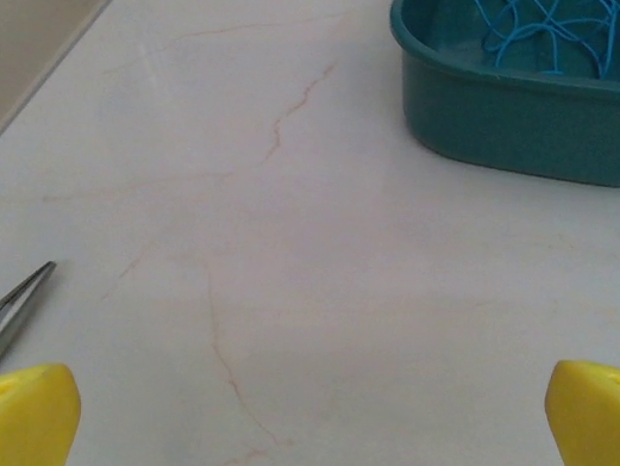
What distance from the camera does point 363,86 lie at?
0.288 meters

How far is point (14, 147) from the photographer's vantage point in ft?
0.925

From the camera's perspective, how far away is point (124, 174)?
0.259 meters

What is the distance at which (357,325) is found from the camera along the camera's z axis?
0.194 metres

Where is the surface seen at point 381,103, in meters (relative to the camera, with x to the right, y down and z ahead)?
(0.043, -0.077, 0.277)

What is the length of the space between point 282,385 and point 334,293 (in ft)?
0.146

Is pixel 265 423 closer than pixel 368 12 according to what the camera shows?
Yes

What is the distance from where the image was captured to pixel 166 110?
29.1cm

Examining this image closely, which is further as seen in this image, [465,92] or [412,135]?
[412,135]

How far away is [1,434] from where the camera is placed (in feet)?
0.242

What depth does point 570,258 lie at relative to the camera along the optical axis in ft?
0.668

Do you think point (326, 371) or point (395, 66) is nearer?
point (326, 371)

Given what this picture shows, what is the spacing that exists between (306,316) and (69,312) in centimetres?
10.7

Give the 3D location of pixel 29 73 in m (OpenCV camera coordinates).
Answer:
(-0.243, -0.138, 0.392)

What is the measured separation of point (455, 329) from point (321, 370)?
0.182 feet

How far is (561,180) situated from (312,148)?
0.127 meters

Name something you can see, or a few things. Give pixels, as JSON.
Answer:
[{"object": "blue cables", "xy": [540, 11]}]

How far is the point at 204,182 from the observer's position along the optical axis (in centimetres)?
25.0
